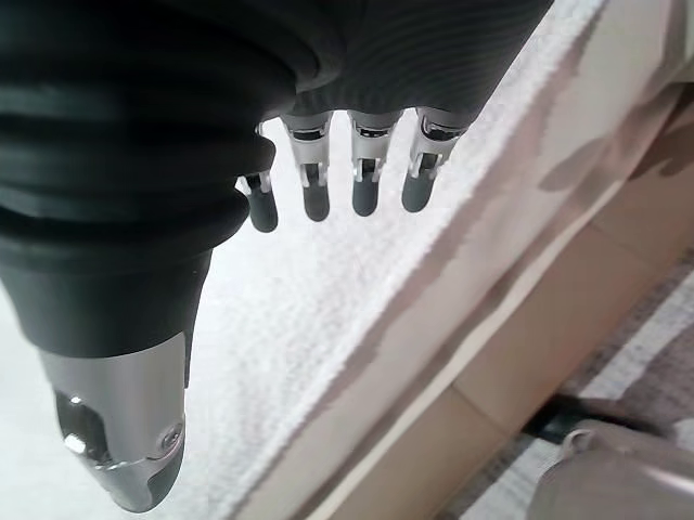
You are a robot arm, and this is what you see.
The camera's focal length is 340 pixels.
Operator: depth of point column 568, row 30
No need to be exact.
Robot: 25 centimetres
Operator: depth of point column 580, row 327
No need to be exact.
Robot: 38 centimetres
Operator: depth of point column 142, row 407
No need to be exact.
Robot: 6 centimetres
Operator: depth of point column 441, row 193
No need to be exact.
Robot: 27 centimetres
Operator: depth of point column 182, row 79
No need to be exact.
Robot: 5 centimetres
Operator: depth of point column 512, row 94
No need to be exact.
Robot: 26 centimetres
